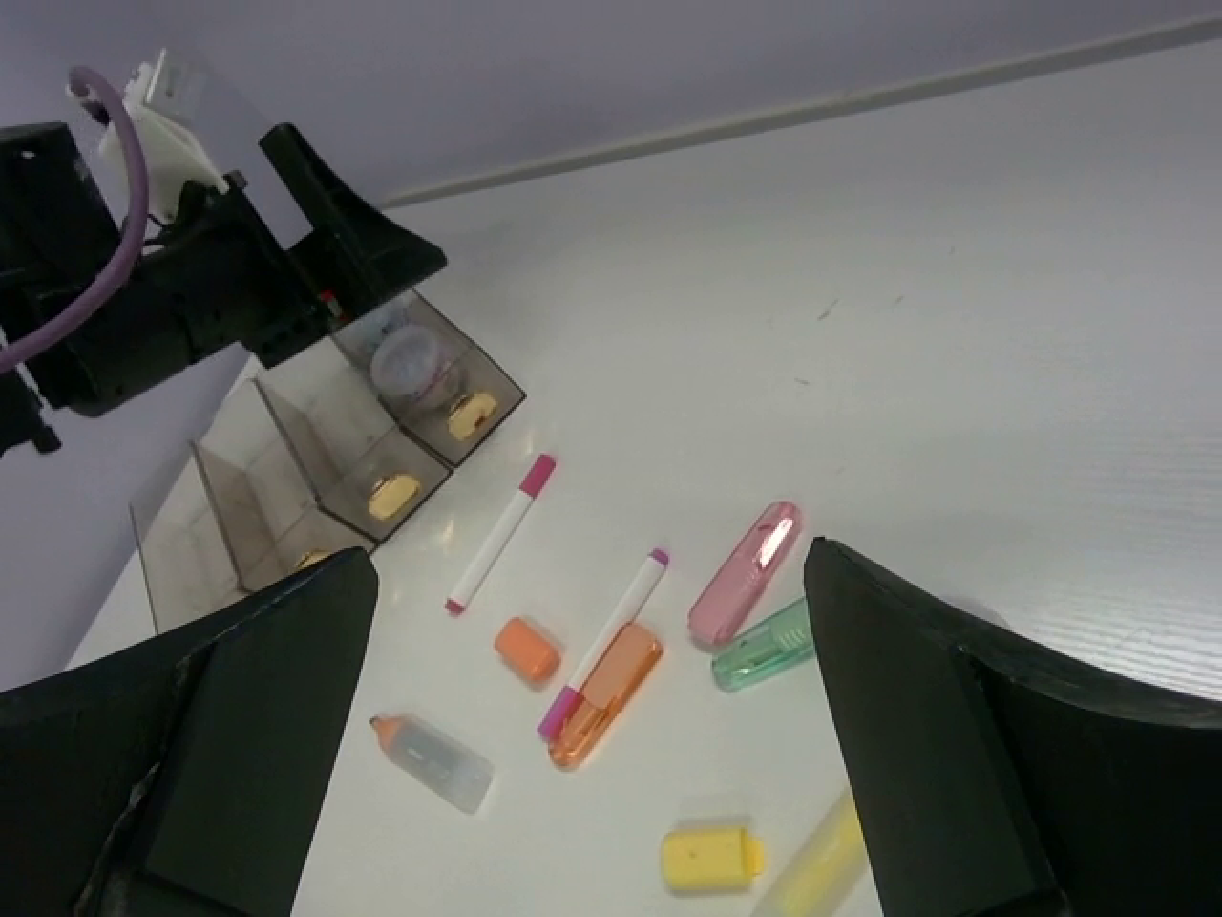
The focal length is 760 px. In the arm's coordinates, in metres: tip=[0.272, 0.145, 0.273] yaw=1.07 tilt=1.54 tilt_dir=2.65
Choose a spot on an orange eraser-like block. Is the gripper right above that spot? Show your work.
Orange eraser-like block: pixel (524, 648)
Going straight down, the gripper lands at: (880, 821)
Error right in the picture ≈ -0.177 m
Error up in the picture ≈ 0.111 m
Picture right, in the arm's axes = (cos(yaw), sin(yaw)) = (cos(1.07), sin(1.07)) = (0.480, 0.877)
Picture up, in the arm's axes = (-sin(yaw), cos(yaw)) = (-0.877, 0.480)
Move = error right × picture right + error up × picture up = -0.177 × (0.480, 0.877) + 0.111 × (-0.877, 0.480) = (-0.182, -0.102) m
Target = tip + move = (0.272, 0.145) + (-0.182, -0.102) = (0.090, 0.043) m
Distance to move = √((-0.182)² + (-0.102)²) = 0.209 m
Lined up (within 0.02 m)? 0.209 ≥ 0.02, so no
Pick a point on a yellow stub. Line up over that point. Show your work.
Yellow stub: pixel (707, 858)
Going straight down, the gripper lands at: (880, 821)
Error right in the picture ≈ -0.074 m
Error up in the picture ≈ -0.010 m
Picture right, in the arm's axes = (cos(yaw), sin(yaw)) = (cos(1.07), sin(1.07)) = (0.480, 0.877)
Picture up, in the arm's axes = (-sin(yaw), cos(yaw)) = (-0.877, 0.480)
Move = error right × picture right + error up × picture up = -0.074 × (0.480, 0.877) + (-0.010) × (-0.877, 0.480) = (-0.027, -0.070) m
Target = tip + move = (0.272, 0.145) + (-0.027, -0.070) = (0.245, 0.075) m
Distance to move = √((-0.027)² + (-0.070)²) = 0.075 m
Lined up before the move (within 0.02 m)? 0.075 ≥ 0.02, so no
